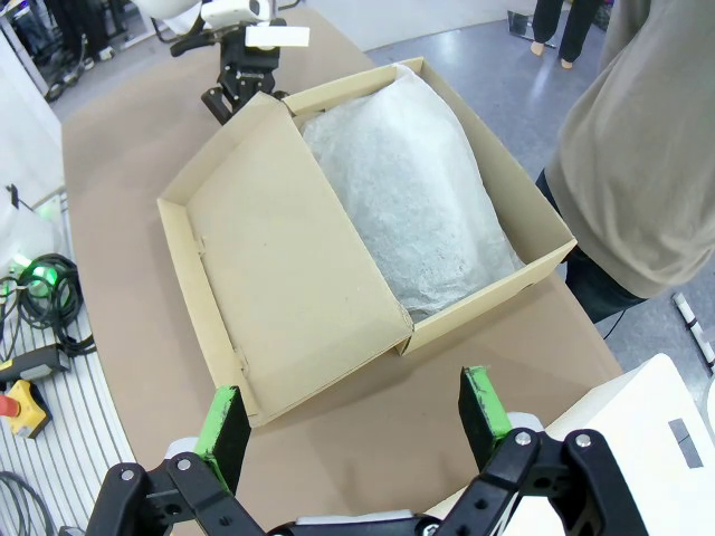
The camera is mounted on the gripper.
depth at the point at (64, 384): 0.571 m
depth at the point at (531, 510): 0.351 m
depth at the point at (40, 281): 0.610 m
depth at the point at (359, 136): 0.475 m
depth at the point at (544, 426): 0.424 m
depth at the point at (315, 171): 0.423 m
